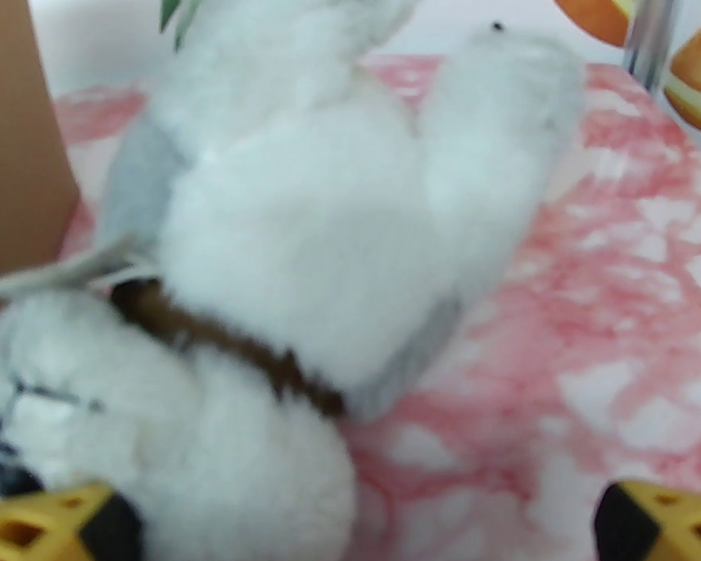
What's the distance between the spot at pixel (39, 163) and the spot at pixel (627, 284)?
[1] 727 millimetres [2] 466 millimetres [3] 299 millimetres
[3] 299 millimetres
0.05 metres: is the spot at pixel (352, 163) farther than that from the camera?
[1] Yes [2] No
[1] Yes
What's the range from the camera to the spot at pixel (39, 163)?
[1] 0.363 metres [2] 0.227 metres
[2] 0.227 metres
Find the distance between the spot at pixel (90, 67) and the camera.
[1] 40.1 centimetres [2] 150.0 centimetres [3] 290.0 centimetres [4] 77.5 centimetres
[1] 40.1 centimetres
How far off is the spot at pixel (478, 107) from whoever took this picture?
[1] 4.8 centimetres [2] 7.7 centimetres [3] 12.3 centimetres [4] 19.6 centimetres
[3] 12.3 centimetres
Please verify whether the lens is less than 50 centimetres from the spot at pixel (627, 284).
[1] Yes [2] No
[1] Yes
